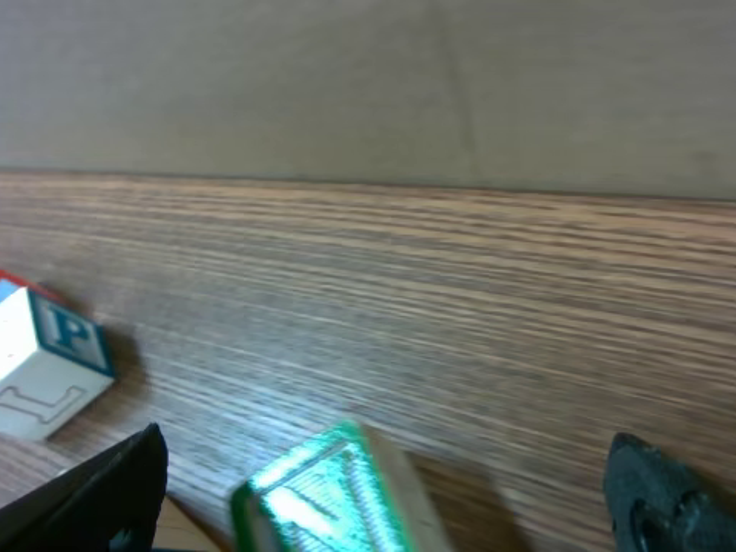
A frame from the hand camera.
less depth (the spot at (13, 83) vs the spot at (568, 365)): the spot at (568, 365)
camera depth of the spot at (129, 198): 213 mm
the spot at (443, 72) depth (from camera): 109 mm
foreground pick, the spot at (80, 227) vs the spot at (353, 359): the spot at (353, 359)
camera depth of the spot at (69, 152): 219 mm
